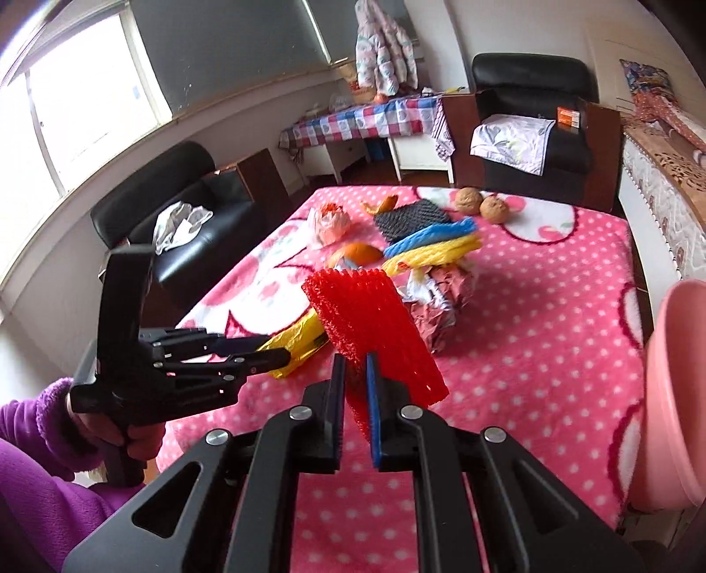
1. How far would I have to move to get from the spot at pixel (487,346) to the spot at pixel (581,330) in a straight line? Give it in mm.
89mm
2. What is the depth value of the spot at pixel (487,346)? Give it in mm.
195mm
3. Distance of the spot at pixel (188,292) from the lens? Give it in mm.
965mm
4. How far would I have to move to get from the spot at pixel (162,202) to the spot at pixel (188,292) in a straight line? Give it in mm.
630mm
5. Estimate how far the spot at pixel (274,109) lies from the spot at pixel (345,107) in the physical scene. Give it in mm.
559mm
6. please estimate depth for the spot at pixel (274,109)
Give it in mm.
1702mm
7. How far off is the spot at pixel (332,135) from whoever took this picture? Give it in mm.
1631mm
